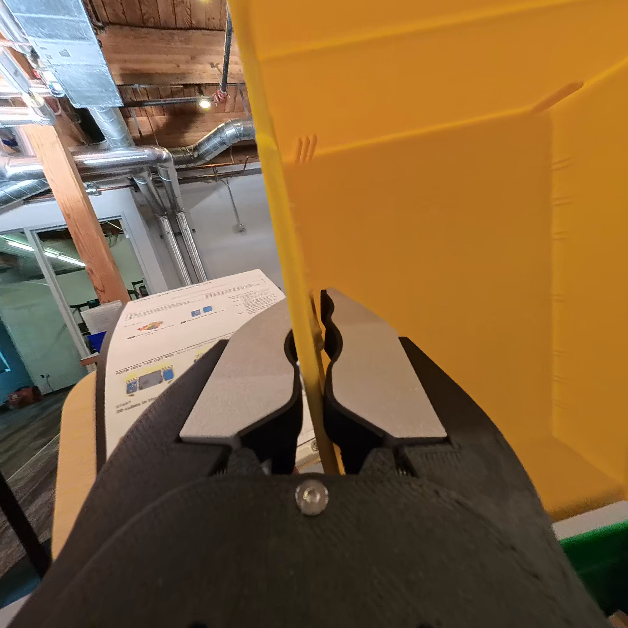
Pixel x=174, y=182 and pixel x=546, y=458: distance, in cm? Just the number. 376.4
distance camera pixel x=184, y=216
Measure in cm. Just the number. 397.1
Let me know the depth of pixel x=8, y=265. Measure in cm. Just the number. 401.7
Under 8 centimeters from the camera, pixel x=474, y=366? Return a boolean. false
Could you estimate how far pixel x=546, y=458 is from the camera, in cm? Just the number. 19.0
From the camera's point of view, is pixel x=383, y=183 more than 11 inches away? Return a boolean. false
